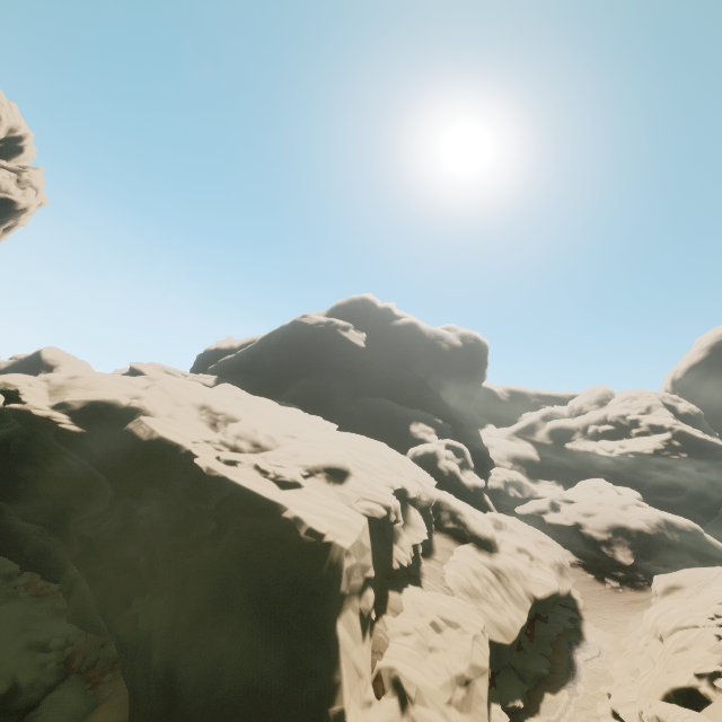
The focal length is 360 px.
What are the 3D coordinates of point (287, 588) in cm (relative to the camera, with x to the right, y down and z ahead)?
(-292, 900, 1429)

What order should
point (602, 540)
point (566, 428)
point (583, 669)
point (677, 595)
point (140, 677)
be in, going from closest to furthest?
point (140, 677), point (583, 669), point (677, 595), point (602, 540), point (566, 428)

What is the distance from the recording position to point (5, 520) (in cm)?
1998

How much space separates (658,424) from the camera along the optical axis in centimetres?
5794

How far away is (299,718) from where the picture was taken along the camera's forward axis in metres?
11.6

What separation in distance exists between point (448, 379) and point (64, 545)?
2231 inches

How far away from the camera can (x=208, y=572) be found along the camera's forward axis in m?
14.8

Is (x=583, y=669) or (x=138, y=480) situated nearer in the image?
(x=138, y=480)

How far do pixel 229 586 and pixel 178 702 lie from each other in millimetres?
3412

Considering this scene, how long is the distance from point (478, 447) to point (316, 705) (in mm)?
46565

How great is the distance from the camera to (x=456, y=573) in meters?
23.3

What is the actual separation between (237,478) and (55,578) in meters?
13.1

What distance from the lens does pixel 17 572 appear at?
25875 mm

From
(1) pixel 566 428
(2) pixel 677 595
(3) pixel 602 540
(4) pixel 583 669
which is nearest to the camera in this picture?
(4) pixel 583 669

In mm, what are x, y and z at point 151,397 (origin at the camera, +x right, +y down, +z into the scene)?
(-12798, 2242, 22078)

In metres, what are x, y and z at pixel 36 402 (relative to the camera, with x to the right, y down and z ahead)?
(-17.17, 2.18, 19.11)

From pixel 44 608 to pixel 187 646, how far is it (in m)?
17.1

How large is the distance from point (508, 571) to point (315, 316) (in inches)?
1917

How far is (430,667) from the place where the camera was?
15180 millimetres

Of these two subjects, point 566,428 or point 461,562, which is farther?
point 566,428

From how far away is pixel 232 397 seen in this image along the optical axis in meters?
31.7

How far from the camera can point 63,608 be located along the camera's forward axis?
22.3 meters

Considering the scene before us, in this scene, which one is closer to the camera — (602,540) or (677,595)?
(677,595)
